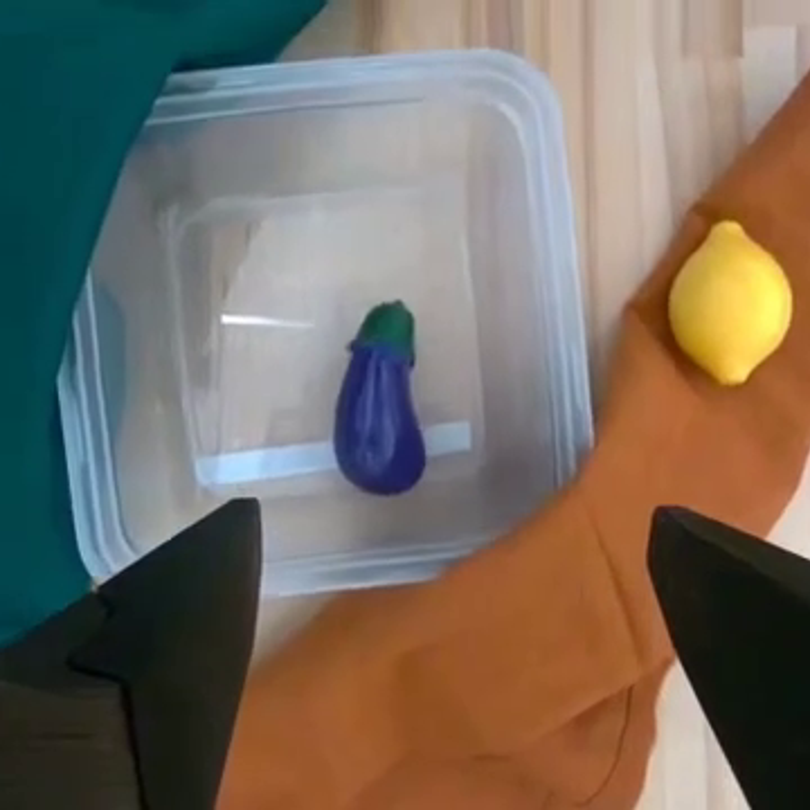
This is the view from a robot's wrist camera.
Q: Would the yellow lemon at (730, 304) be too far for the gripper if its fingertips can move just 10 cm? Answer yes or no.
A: yes
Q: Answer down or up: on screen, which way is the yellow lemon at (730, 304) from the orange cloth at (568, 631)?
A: up
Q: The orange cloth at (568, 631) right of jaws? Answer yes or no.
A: yes
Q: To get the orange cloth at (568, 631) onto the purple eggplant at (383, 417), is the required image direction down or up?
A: up
